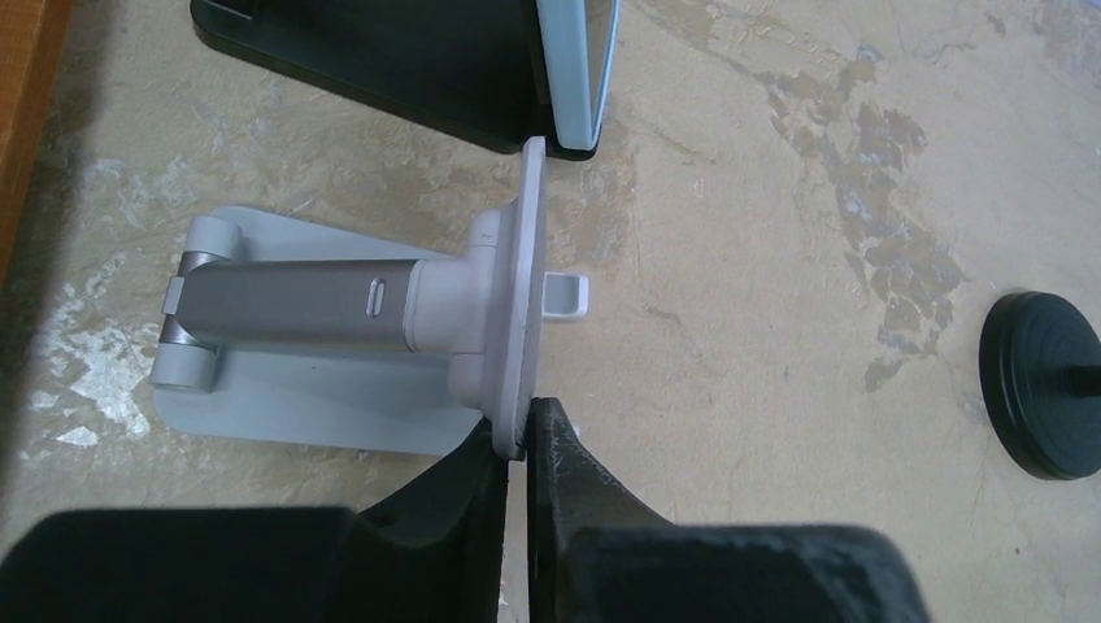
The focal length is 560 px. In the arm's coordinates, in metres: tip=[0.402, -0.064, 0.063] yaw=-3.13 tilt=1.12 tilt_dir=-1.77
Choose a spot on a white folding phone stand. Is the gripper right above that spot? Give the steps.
White folding phone stand: pixel (349, 340)
Going straight down, the gripper lands at: (478, 420)
Gap right in the image ≈ -0.047 m
Gap up in the image ≈ 0.012 m
Image right, in the arm's axes = (cos(yaw), sin(yaw)) = (cos(-3.13), sin(-3.13)) = (-1.000, -0.012)
Image up, in the arm's axes = (-sin(yaw), cos(yaw)) = (0.012, -1.000)
Move = gap right × image right + gap up × image up = -0.047 × (-1.000, -0.012) + 0.012 × (0.012, -1.000) = (0.047, -0.011) m
Target = tip + move = (0.402, -0.064) + (0.047, -0.011) = (0.449, -0.075) m
Distance to move = √(0.047² + (-0.011)²) = 0.048 m
Lined up (within 0.02 m)? 0.048 ≥ 0.02, so no
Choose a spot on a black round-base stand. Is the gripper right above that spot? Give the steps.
Black round-base stand: pixel (1041, 344)
Going straight down, the gripper lands at: (478, 420)
Gap right in the image ≈ 0.328 m
Gap up in the image ≈ 0.051 m
Image right, in the arm's axes = (cos(yaw), sin(yaw)) = (cos(-3.13), sin(-3.13)) = (-1.000, -0.012)
Image up, in the arm's axes = (-sin(yaw), cos(yaw)) = (0.012, -1.000)
Move = gap right × image right + gap up × image up = 0.328 × (-1.000, -0.012) + 0.051 × (0.012, -1.000) = (-0.327, -0.055) m
Target = tip + move = (0.402, -0.064) + (-0.327, -0.055) = (0.075, -0.119) m
Distance to move = √((-0.327)² + (-0.055)²) = 0.332 m
Lined up (within 0.02 m)? 0.332 ≥ 0.02, so no
